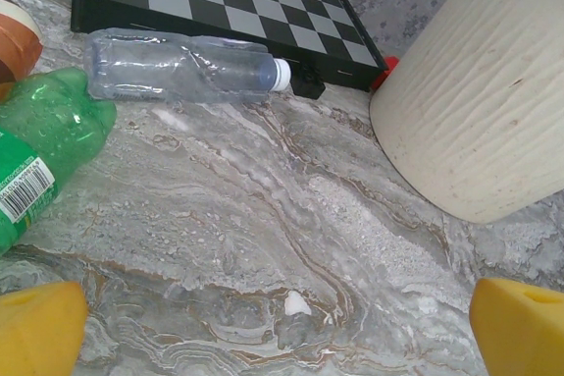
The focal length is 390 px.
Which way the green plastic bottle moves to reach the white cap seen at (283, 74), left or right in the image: right.
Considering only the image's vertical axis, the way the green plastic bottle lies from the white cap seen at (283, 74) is down.
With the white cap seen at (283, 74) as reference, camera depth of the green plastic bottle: closer.
